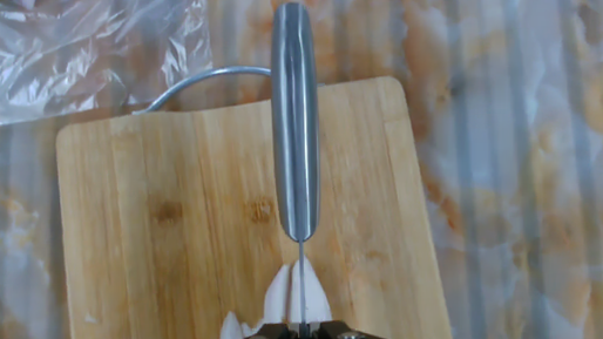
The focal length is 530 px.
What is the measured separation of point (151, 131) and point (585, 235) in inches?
11.77

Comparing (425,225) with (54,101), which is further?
(54,101)

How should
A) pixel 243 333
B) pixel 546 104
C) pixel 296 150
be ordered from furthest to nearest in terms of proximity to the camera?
pixel 546 104, pixel 243 333, pixel 296 150

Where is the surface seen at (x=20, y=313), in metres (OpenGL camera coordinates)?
(-0.189, -0.097, -0.357)

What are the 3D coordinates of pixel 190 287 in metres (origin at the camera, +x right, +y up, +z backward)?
(-0.071, -0.076, -0.338)

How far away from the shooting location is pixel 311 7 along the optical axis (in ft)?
1.27

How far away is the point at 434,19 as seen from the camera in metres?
0.38

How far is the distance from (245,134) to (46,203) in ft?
0.48

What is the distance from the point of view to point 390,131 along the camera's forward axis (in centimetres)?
35.2

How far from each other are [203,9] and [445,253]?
242 mm

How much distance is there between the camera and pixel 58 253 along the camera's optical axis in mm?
363

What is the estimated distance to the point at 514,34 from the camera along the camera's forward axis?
0.38m

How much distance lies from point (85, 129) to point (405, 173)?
0.22m

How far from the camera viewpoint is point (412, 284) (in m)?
0.33

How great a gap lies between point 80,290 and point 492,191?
280mm

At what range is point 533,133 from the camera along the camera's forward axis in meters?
0.37

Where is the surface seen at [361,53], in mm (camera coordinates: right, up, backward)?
(43, 83, -381)

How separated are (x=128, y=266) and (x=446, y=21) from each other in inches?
10.88

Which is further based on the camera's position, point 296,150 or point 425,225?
point 425,225

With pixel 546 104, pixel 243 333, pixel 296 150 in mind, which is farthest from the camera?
pixel 546 104

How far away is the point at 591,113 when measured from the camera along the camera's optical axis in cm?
36.6

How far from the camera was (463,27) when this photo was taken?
0.38 meters
